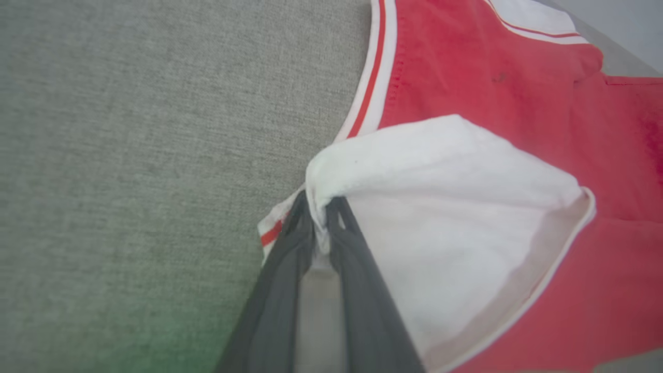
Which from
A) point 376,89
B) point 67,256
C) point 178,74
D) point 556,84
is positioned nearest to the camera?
point 67,256

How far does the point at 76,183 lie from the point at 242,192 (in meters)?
0.056

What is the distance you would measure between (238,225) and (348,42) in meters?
0.114

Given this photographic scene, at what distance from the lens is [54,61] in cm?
9.5

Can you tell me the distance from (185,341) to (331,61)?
13.7cm

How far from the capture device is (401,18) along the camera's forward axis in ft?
0.468

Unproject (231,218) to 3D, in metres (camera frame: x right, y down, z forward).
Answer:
(-0.038, 0.016, 0.097)

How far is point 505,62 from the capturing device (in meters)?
0.173

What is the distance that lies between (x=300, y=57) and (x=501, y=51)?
0.148 meters

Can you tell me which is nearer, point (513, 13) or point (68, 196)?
point (68, 196)

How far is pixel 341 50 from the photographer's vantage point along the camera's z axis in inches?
5.44

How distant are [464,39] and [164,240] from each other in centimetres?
19.1

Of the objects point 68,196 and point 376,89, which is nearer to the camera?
point 68,196

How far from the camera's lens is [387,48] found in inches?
5.39

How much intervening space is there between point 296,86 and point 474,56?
11.5 cm

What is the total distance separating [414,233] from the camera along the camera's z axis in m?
0.111

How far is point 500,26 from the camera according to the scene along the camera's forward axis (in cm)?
18.6

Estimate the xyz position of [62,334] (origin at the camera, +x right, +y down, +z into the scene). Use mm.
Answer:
(-85, 50, 74)

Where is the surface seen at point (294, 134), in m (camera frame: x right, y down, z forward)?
(-0.016, -0.019, 0.115)

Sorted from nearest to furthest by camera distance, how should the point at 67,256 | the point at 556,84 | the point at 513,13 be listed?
1. the point at 67,256
2. the point at 556,84
3. the point at 513,13

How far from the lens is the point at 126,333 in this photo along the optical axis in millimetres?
79

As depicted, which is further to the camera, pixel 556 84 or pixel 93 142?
pixel 556 84

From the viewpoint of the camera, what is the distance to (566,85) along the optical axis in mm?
173
